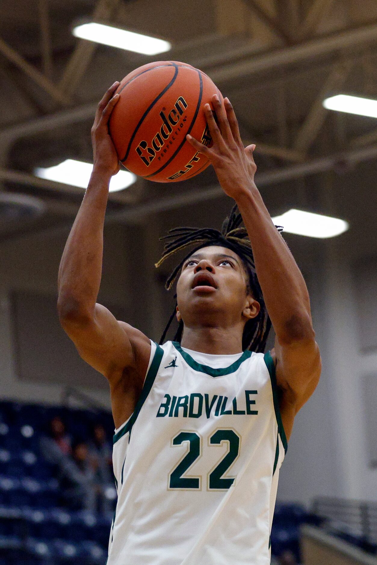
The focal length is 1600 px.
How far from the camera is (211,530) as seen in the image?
184 inches

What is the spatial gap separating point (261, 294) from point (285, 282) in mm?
1293

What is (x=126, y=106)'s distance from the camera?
5203 mm

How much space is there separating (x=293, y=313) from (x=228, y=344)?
2.66ft

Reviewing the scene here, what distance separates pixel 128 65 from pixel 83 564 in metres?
5.92

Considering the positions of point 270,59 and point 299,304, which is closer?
point 299,304

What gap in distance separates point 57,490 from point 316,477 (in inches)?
221

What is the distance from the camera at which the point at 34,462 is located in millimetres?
21622

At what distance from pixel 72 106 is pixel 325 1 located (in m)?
3.32

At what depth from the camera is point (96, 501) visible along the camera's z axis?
2067 centimetres

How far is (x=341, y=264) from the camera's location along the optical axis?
25209 millimetres

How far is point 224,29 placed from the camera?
1728 cm

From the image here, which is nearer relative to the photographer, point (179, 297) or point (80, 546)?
point (179, 297)

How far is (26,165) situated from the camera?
80.7 feet

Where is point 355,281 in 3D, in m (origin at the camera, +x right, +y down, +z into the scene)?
(2.62, -0.01, 25.07)

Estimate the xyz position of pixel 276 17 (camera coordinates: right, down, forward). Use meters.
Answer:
(0.93, -2.80, 16.88)

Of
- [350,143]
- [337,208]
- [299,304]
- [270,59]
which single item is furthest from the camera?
[337,208]

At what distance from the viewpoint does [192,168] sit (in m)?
5.44

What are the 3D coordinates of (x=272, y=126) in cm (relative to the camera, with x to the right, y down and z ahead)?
(126, -234, 2393)

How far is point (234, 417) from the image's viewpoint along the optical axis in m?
4.94

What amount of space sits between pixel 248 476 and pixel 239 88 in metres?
16.3

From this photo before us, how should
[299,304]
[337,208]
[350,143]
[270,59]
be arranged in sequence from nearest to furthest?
[299,304] < [270,59] < [350,143] < [337,208]

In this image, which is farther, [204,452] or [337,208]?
[337,208]
